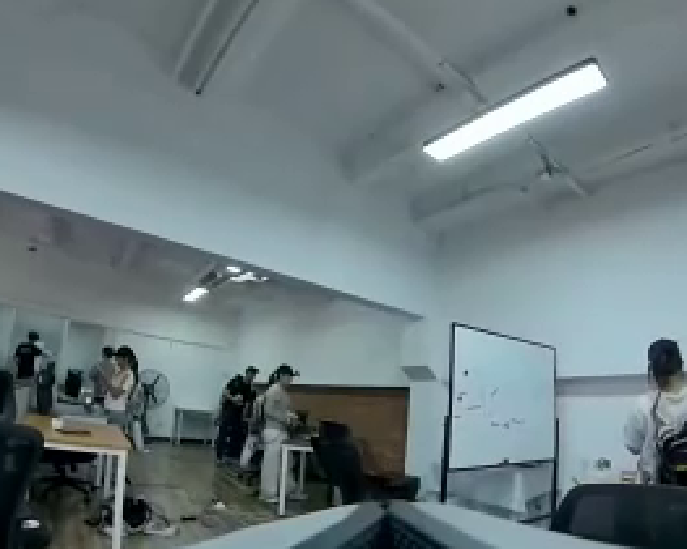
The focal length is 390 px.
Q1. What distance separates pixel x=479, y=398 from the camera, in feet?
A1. roughly 7.6ft

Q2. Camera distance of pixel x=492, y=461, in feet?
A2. roughly 7.4ft

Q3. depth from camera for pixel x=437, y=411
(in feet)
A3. roughly 12.1ft

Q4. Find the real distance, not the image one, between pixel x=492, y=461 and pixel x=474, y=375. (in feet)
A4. roughly 1.9ft

